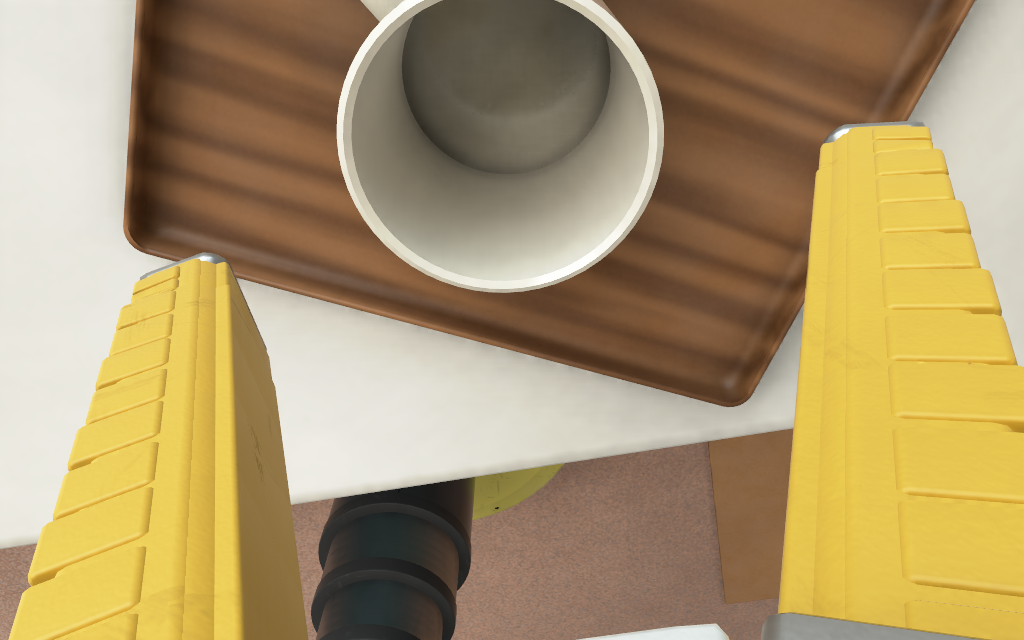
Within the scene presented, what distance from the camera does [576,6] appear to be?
0.197m

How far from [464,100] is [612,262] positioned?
9.5 cm

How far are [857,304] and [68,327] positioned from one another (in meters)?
0.364

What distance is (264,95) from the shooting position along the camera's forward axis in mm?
305

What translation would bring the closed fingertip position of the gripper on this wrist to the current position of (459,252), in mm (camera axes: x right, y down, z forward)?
(-19, -7, 80)

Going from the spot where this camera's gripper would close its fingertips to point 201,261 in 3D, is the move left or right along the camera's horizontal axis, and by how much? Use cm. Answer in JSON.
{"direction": "left", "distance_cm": 6.7}

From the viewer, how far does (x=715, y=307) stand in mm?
350

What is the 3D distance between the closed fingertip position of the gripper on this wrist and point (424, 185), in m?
0.114

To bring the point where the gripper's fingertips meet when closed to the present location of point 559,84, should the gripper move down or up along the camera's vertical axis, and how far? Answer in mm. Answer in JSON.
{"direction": "up", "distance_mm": 74}

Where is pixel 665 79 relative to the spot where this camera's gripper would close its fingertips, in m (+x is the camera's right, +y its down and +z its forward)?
(0.056, -0.078, 0.132)

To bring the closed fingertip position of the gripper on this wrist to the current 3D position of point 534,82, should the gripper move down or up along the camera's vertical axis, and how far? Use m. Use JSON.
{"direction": "up", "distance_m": 0.075}

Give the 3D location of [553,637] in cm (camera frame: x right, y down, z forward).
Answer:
(8.9, 68.3, 168.2)

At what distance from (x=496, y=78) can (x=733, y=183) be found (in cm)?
10.6

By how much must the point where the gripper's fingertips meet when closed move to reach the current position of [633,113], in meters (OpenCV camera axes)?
(0.035, -0.049, 0.073)

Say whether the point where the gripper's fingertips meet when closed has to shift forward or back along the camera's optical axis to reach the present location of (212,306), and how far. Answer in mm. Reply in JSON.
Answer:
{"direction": "back", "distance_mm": 24}

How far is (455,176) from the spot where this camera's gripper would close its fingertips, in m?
0.137

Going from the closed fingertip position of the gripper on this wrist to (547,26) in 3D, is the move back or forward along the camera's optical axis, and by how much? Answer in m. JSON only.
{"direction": "forward", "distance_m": 0.116}

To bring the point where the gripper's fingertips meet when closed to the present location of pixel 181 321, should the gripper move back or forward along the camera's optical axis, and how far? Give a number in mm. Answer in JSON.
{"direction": "back", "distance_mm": 31}

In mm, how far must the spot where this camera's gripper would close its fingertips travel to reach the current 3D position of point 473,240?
92

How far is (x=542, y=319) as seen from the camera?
1.162ft
